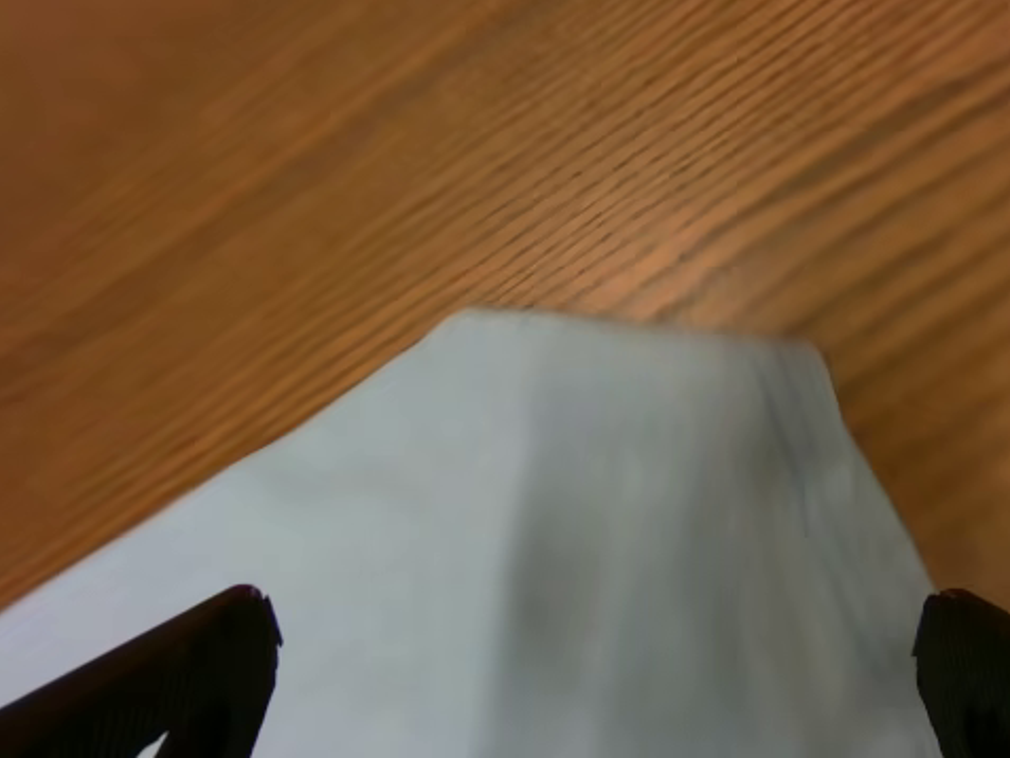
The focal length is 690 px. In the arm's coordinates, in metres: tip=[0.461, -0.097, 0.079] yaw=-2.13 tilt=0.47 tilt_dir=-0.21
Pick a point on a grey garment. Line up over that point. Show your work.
Grey garment: at (570, 543)
Going straight down, the gripper lands at: (652, 513)
Error right in the picture ≈ -0.022 m
Error up in the picture ≈ -0.009 m
Picture right, in the arm's axes = (cos(yaw), sin(yaw)) = (cos(-2.13), sin(-2.13)) = (-0.531, -0.848)
Picture up, in the arm's axes = (-sin(yaw), cos(yaw)) = (0.848, -0.531)
Move = error right * picture right + error up * picture up = -0.022 * (-0.531, -0.848) + (-0.009) * (0.848, -0.531) = (0.004, 0.023) m
Goal = tip + move = (0.461, -0.097) + (0.004, 0.023) = (0.465, -0.074) m
Length of the move = sqrt(0.004^2 + 0.023^2) = 0.023 m
Already lined up (within 0.02 m)? 0.023 >= 0.02, so no
